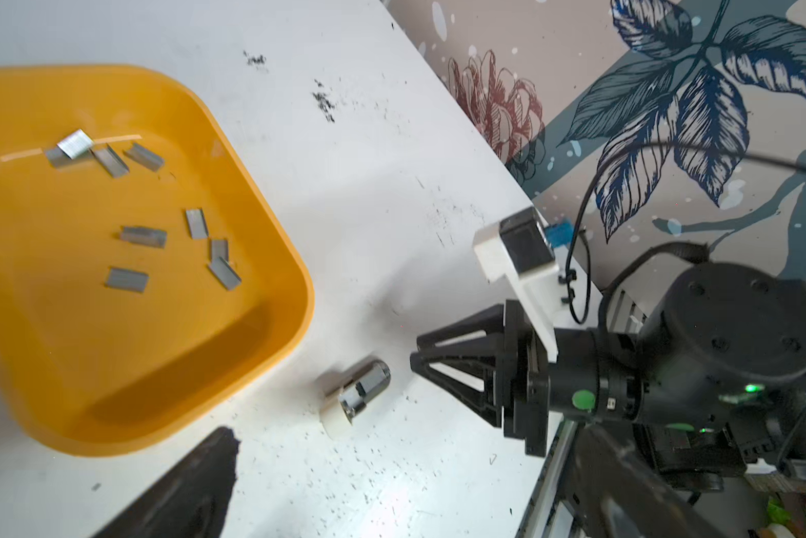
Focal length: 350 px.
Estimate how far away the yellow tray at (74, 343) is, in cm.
21.6
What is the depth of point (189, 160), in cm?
31.7
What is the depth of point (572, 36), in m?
0.536
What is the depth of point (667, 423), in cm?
22.1
